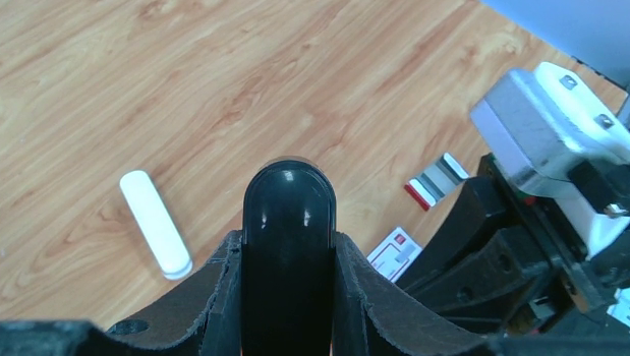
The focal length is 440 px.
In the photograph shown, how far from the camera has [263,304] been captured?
0.404 ft

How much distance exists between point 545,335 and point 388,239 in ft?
0.814

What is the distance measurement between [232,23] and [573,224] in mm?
502

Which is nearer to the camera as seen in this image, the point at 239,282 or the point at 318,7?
the point at 239,282

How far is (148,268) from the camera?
417 millimetres

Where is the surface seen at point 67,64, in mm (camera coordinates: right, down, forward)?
(-295, -135, 510)

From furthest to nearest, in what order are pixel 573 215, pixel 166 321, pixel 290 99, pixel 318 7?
pixel 318 7 > pixel 290 99 > pixel 573 215 > pixel 166 321

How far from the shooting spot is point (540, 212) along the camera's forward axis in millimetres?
194

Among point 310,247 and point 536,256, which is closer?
point 310,247

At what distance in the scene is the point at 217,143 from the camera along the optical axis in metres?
0.492

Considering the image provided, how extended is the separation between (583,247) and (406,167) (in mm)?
340

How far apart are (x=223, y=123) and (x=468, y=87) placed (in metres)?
0.323

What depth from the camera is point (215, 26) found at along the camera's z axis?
572 millimetres

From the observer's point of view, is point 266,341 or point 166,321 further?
point 266,341

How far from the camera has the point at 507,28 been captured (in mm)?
654

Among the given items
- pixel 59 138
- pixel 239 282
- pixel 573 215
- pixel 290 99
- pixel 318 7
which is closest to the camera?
pixel 239 282

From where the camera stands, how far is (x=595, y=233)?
0.567 feet

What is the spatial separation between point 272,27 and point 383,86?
16.7 cm

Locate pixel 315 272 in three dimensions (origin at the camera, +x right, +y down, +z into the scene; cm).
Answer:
(0.0, 2.7, 12.5)

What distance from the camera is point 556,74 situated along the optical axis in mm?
162

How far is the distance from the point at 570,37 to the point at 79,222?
73.3 cm

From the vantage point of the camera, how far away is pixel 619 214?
14.1 centimetres

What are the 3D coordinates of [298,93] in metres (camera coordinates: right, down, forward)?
(-0.021, -0.104, 0.543)
